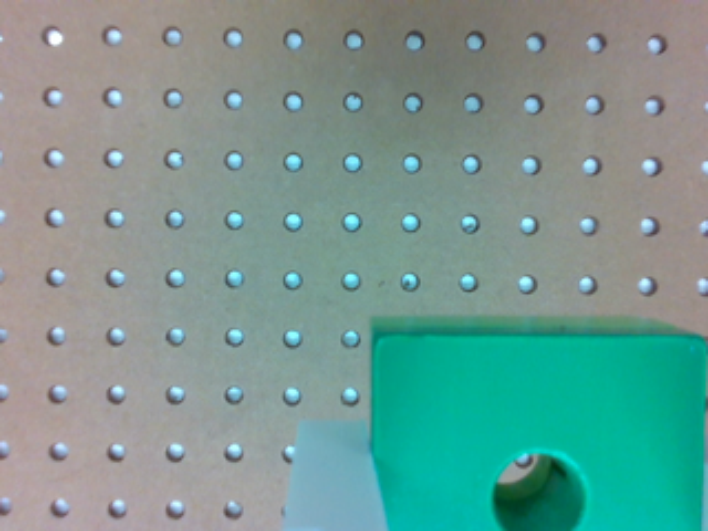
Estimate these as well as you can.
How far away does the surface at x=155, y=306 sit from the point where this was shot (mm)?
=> Maybe 292 millimeters.
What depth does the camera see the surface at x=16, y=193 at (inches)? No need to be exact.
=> Looks like 11 inches.
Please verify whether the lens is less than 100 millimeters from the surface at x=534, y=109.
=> no
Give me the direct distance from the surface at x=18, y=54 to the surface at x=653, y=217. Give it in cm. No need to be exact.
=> I get 28 centimeters.
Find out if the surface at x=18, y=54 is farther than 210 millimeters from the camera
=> yes
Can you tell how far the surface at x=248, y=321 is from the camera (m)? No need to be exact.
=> Somewhere near 0.29 meters.
